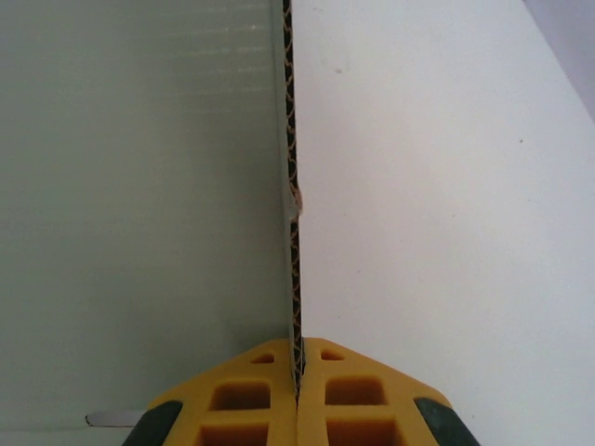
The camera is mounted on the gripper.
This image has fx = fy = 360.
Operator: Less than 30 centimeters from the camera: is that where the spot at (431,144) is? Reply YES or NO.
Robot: YES.
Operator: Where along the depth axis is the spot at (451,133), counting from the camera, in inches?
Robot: Approximately 9.4 inches.
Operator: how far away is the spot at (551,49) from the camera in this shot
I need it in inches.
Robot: Approximately 12.6 inches.
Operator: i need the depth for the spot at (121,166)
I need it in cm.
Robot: Approximately 14.0 centimeters.
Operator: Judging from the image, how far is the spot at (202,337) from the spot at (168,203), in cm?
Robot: Approximately 5.4 centimeters.
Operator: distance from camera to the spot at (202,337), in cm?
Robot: Approximately 14.1 centimeters.
